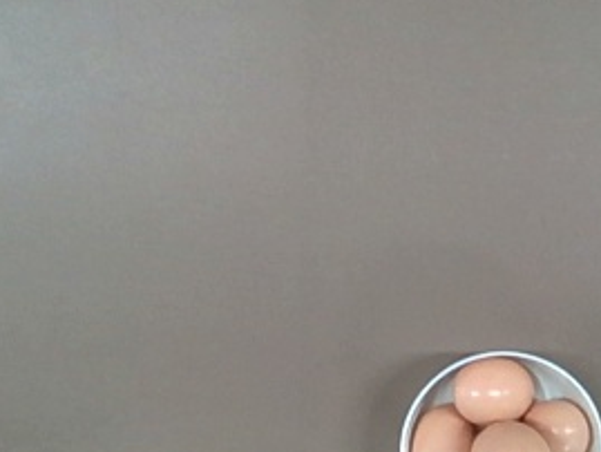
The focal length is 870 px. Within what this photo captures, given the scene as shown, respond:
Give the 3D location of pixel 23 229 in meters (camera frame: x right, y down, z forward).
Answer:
(-0.171, 0.002, 0.556)

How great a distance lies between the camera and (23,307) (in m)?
0.56

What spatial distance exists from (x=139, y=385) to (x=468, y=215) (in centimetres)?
23.3

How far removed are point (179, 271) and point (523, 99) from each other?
0.24 metres

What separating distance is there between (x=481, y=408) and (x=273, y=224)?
168 millimetres

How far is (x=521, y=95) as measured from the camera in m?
0.52

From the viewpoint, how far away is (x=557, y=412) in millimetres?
493

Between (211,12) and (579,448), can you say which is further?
(211,12)

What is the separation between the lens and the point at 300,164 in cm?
53.5

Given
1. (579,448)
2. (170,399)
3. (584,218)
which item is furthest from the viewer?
(170,399)

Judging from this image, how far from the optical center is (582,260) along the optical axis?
0.52 meters

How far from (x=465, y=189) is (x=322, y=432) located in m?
0.18

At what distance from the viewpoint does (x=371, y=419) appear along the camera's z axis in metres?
0.55

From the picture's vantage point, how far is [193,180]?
54.3 cm

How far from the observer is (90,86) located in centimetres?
54.4

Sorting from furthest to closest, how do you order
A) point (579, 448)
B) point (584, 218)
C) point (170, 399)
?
point (170, 399), point (584, 218), point (579, 448)

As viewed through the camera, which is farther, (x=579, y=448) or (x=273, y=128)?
(x=273, y=128)

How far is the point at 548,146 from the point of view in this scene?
0.52m

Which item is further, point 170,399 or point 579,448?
point 170,399

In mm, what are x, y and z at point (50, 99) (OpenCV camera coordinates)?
(-152, -77, 547)

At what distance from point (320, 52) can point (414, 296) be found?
0.16m

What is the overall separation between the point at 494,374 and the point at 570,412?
52mm

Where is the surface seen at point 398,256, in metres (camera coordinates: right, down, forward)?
(0.062, 0.019, 0.534)
